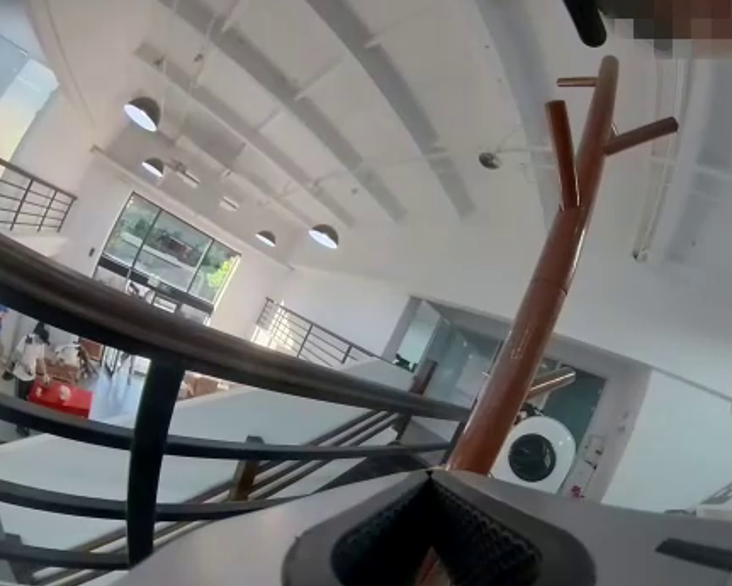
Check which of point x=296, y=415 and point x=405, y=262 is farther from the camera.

Point x=405, y=262.

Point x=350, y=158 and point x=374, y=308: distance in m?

Roughly 2.5 m.

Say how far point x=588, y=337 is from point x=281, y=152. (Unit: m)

Roughly 5.6 m.

